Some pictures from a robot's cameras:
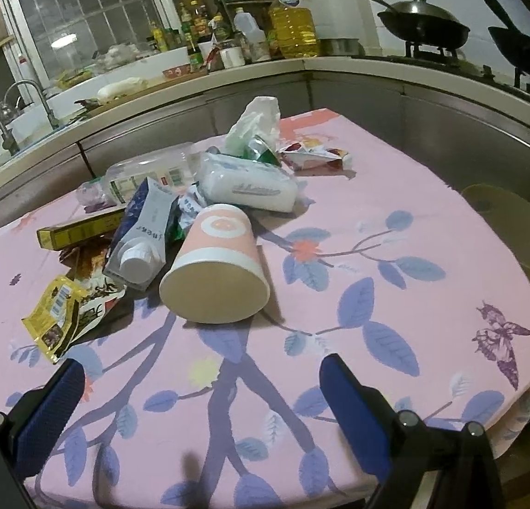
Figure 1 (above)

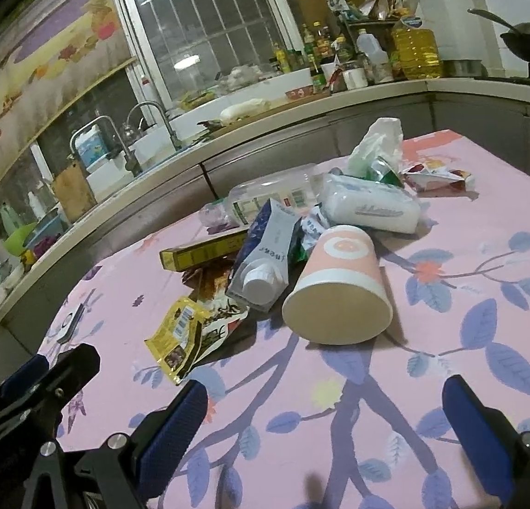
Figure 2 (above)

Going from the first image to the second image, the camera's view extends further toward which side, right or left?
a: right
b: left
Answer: b
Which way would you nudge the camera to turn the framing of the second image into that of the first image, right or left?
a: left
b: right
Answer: b
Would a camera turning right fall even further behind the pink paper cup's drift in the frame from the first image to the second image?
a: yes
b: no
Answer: b
